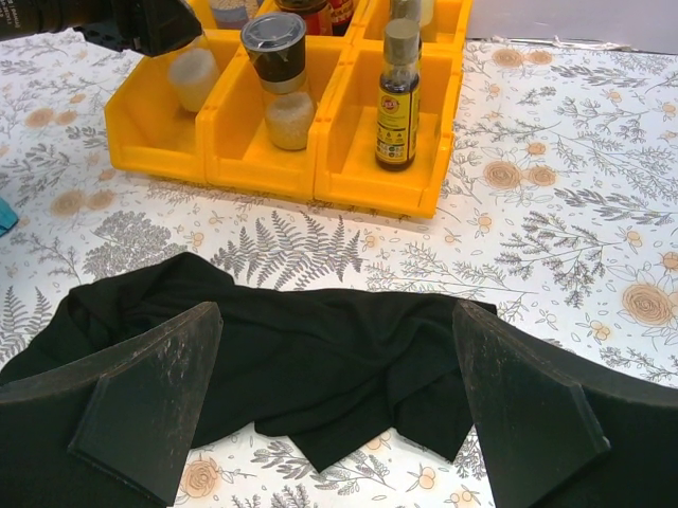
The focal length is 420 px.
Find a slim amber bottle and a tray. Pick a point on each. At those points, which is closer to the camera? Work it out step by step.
Slim amber bottle: at (398, 82), depth ≈ 36.6 cm
Tray: at (219, 145), depth ≈ 43.7 cm
Compare the depths: 36.6 < 43.7
Closer: slim amber bottle
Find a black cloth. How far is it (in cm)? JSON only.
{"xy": [328, 367], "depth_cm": 33.5}
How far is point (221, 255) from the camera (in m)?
0.427
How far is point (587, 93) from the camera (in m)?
0.496
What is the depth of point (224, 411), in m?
0.335
